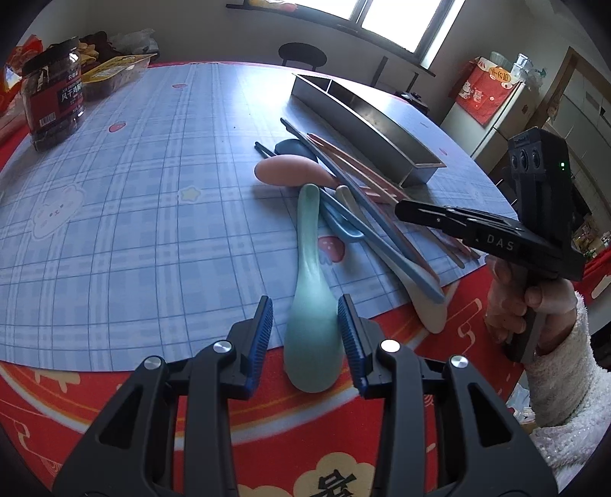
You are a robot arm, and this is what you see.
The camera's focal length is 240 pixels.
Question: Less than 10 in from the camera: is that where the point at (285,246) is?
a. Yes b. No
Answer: a

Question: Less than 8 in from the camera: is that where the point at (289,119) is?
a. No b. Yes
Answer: a

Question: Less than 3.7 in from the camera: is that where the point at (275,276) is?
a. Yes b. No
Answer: b

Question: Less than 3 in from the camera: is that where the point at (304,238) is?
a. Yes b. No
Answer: b

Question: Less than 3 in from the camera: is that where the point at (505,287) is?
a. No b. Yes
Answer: a

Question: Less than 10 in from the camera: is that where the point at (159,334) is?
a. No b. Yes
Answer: b

